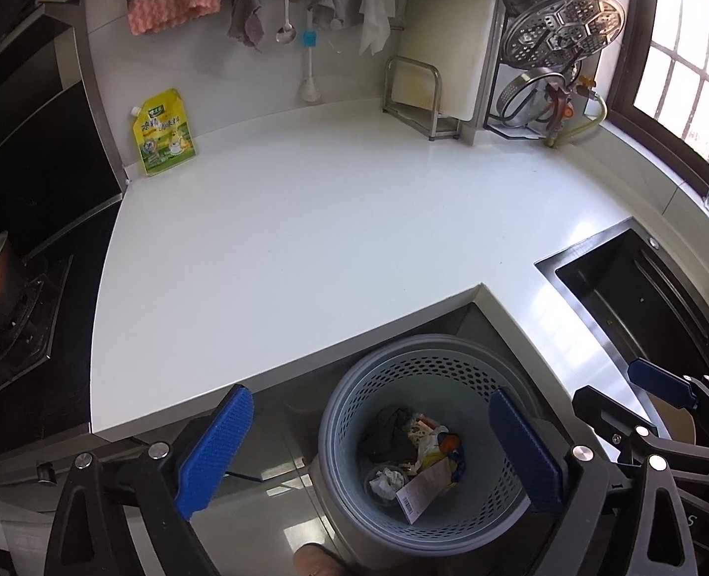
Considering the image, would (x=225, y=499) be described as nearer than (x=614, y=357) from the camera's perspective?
No

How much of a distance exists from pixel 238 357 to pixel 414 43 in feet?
2.31

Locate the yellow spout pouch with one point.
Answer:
(164, 134)

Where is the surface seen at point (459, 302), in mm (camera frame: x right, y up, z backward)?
(122, -16, -341)

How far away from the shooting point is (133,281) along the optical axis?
34.2 centimetres

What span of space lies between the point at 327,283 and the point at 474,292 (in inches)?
6.78

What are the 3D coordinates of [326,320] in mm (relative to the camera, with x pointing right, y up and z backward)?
(-28, -32, -303)

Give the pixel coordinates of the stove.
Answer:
[34, 299]

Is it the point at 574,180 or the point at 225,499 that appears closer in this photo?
the point at 574,180

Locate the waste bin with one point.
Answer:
(424, 364)

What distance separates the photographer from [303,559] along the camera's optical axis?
63.8 centimetres

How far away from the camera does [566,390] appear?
24.3cm

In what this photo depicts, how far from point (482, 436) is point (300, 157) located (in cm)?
59.0

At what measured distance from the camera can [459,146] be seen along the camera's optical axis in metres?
0.58

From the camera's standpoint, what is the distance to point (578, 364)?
26.1 centimetres

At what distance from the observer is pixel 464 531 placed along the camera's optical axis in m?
0.24

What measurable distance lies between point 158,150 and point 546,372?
787 millimetres

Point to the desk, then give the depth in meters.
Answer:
(297,230), 0.392 meters

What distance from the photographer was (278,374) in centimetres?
28.0

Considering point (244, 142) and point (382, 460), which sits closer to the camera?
point (382, 460)

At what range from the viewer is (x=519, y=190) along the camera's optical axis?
1.554 feet
